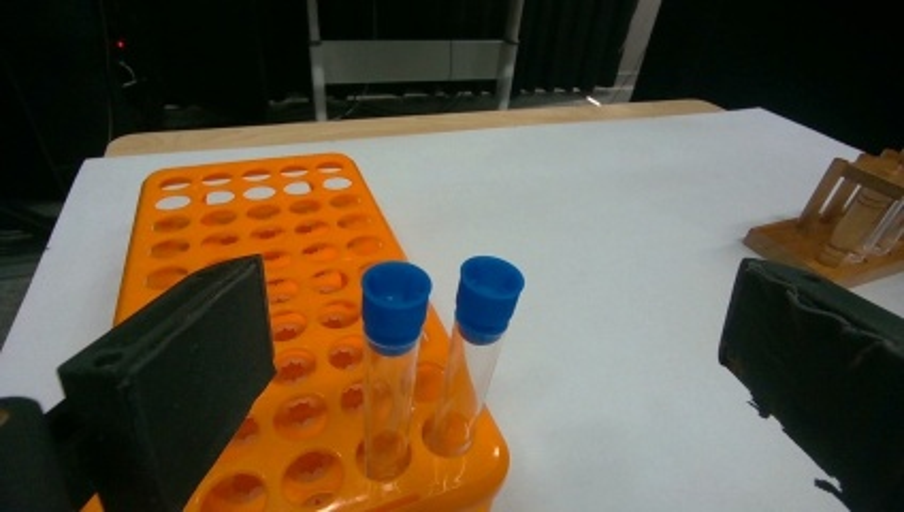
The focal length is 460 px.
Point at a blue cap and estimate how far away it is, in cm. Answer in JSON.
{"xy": [397, 284], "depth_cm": 10.8}
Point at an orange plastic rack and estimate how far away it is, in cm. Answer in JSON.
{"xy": [284, 208], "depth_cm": 25.6}
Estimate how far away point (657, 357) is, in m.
0.26
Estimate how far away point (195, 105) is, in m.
1.74
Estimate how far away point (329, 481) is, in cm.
14.2
